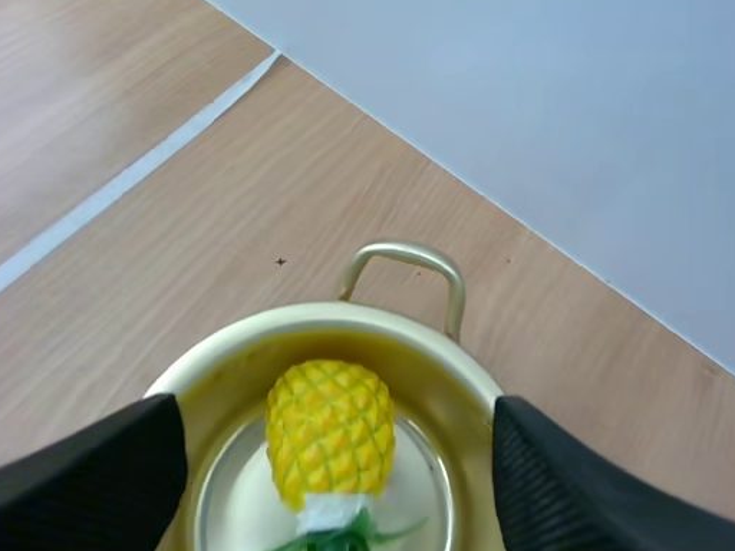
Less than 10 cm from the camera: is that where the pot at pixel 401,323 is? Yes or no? No.
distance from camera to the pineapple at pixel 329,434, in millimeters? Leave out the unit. 226
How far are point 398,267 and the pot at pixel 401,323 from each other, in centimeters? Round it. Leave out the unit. 10
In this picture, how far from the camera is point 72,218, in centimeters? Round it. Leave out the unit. 33
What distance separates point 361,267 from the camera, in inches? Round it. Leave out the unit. 9
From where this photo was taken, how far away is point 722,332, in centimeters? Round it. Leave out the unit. 30
